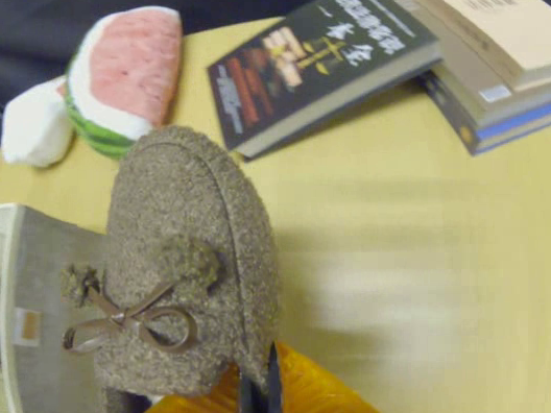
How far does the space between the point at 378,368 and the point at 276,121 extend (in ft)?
0.991

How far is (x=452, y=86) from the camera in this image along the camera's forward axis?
0.311m

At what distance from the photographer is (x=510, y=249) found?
11.34 inches

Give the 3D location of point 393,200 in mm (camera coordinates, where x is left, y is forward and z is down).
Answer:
(-126, 342, -7)

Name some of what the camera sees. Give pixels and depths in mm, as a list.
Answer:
- watermelon plush [126, 73]: 369 mm
- table [480, 257]: 294 mm

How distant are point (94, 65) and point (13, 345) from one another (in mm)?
389

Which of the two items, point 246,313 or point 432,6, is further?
point 432,6

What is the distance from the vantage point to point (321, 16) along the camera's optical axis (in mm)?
347

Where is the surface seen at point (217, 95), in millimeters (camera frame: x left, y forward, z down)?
(73, 400, -161)

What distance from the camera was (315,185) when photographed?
14.60 inches

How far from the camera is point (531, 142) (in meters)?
0.325

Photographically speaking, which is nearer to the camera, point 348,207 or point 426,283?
point 426,283

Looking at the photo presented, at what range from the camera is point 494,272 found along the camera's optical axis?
283 mm

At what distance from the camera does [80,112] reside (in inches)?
14.10

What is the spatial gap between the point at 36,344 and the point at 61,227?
14.0 centimetres

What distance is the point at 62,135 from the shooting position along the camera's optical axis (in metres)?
0.461

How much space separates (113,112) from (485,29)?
442mm

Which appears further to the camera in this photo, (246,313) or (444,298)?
(444,298)
